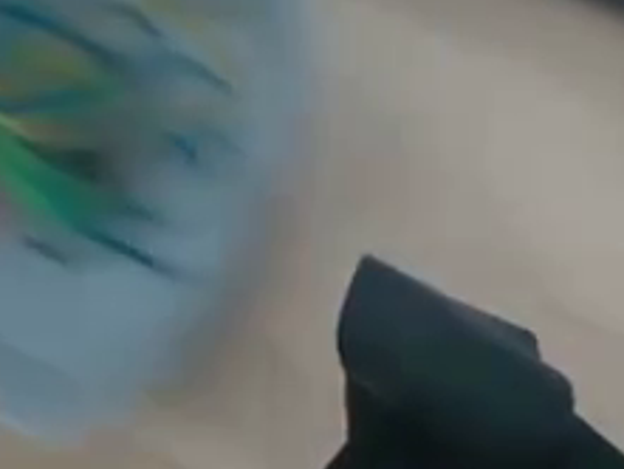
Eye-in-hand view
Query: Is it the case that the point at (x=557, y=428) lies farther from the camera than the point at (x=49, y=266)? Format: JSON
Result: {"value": false}
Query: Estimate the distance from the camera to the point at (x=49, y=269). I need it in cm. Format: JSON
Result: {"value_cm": 29.9}
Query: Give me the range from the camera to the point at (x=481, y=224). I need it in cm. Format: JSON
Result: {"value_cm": 28.8}
